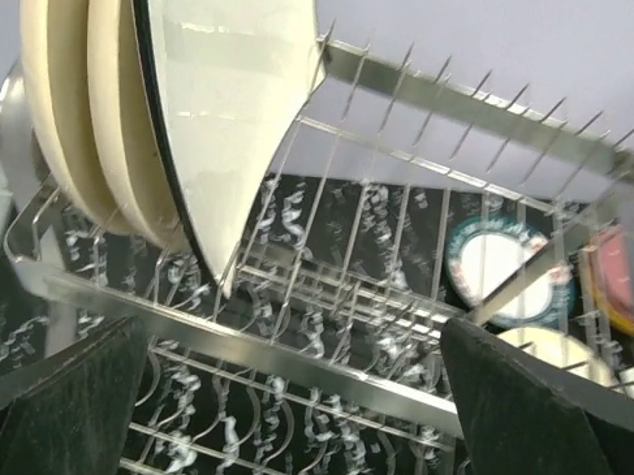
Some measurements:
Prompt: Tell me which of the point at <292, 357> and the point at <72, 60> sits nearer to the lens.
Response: The point at <72, 60>, by the look of it.

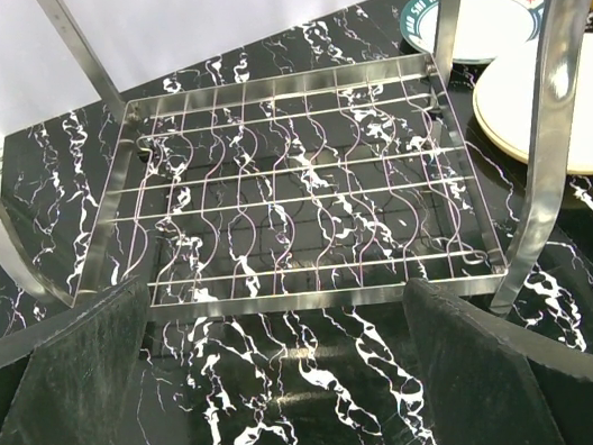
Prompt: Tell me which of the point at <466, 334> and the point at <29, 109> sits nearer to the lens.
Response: The point at <466, 334>, by the look of it.

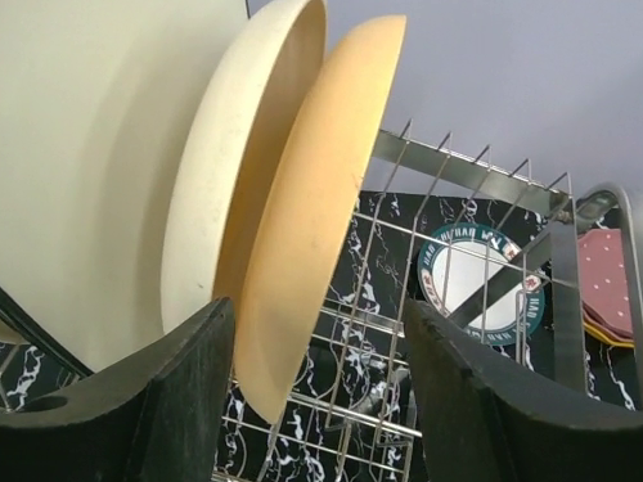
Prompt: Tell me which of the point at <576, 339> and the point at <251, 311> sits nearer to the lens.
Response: The point at <251, 311>, by the look of it.

